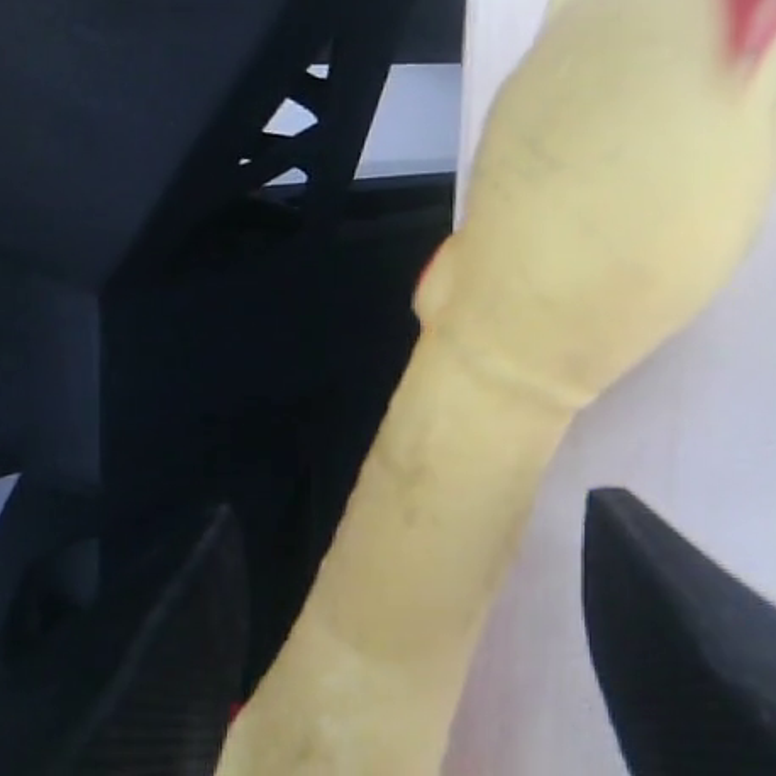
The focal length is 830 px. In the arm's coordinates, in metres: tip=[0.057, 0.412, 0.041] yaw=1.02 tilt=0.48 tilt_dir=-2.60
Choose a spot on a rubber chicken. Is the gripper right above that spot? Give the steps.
Rubber chicken: pixel (541, 266)
Going straight down, the gripper lands at: (420, 561)
Offset right in the image ≈ 0.015 m
Offset up in the image ≈ 0.044 m
Image right, in the arm's axes = (cos(yaw), sin(yaw)) = (cos(1.02), sin(1.02)) = (0.523, 0.852)
Image up, in the arm's axes = (-sin(yaw), cos(yaw)) = (-0.852, 0.523)
Move = offset right × image right + offset up × image up = 0.015 × (0.523, 0.852) + 0.044 × (-0.852, 0.523) = (-0.030, 0.036) m
Goal = tip + move = (0.057, 0.412) + (-0.030, 0.036) = (0.027, 0.448) m
Distance to move = √((-0.030)² + 0.036²) = 0.047 m
Lined up (within 0.02 m)? 0.047 ≥ 0.02, so no
